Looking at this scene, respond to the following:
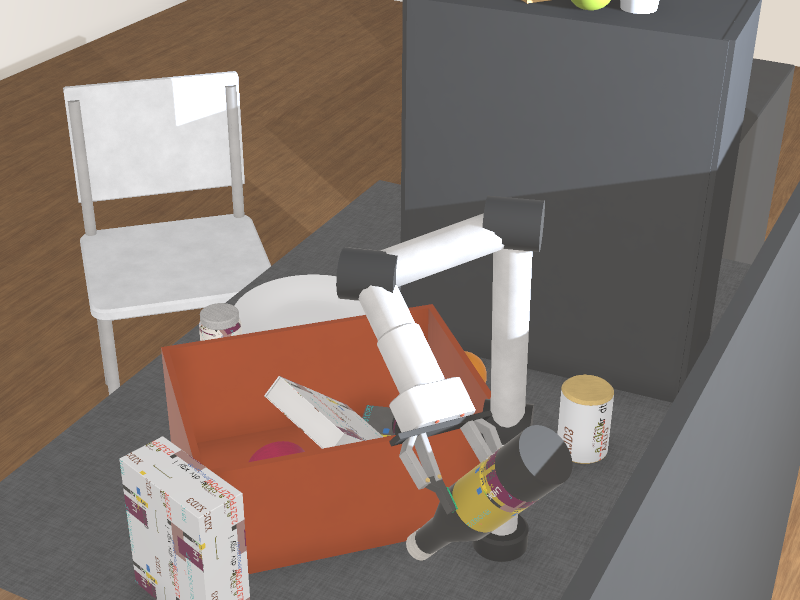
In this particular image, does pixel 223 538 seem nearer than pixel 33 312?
Yes

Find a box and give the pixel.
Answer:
[183, 526]

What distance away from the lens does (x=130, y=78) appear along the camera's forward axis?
17.850 ft

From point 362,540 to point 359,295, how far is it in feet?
1.50

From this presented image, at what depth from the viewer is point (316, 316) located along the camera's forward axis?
7.032ft

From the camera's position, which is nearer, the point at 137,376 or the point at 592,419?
the point at 592,419

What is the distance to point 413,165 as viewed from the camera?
6.313 feet

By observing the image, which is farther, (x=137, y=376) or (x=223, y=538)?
(x=137, y=376)

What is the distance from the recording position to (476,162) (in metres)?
1.88

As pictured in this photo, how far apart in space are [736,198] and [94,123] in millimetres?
1666

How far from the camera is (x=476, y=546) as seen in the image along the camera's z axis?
1.63 m

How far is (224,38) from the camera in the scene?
590.2 cm

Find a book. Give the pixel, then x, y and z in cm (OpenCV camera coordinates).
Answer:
(319,415), at (-10.4, 14.9, 162.0)

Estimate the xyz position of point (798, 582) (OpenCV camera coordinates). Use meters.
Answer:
(0.882, 0.625, 2.783)

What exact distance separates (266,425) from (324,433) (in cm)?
27.1

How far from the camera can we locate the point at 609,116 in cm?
175.9

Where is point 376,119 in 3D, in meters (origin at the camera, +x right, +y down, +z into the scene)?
(-0.095, -0.727, 5.063)

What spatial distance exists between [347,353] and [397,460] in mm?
292

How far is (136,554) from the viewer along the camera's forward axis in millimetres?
1556
